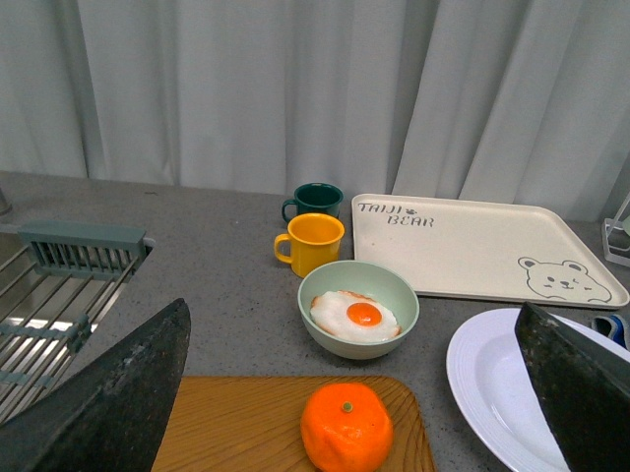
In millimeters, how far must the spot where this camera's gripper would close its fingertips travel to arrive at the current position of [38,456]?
69

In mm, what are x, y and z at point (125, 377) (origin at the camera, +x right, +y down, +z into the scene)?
(-34, 25, 71)

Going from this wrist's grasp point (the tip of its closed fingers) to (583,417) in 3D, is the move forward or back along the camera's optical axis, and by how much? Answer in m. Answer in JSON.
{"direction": "back", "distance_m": 0.025}

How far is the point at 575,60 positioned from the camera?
0.590 metres

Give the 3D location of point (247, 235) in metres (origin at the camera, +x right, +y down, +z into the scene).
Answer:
(-0.108, -0.010, 0.637)

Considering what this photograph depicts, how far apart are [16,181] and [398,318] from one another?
779 mm

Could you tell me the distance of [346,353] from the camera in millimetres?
400

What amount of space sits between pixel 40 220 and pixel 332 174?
0.500m

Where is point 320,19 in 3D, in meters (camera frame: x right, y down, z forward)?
(0.010, -0.338, 0.592)

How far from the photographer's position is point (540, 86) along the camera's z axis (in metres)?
0.599

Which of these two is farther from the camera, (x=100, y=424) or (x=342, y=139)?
(x=342, y=139)

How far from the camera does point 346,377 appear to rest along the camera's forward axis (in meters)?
0.401

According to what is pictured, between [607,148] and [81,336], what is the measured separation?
853mm

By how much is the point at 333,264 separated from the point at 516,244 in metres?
0.353

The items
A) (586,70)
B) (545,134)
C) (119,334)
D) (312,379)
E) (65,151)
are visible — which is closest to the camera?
(312,379)

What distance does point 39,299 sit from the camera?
23.54 inches

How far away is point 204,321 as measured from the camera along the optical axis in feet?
1.553

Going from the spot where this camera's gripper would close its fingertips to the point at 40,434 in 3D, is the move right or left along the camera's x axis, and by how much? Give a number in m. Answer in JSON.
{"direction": "left", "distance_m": 0.051}

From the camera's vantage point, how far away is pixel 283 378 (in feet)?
1.296

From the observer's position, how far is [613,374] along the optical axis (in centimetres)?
7.2

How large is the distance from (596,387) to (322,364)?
0.372 meters

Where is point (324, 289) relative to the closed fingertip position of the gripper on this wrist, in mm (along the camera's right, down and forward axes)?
(2, 40, 384)

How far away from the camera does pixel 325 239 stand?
0.558 meters

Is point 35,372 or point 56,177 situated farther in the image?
point 56,177

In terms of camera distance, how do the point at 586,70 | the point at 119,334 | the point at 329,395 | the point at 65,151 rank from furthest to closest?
the point at 65,151 → the point at 586,70 → the point at 119,334 → the point at 329,395

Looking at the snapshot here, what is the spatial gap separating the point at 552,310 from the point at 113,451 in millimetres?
585

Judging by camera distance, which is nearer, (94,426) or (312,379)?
(94,426)
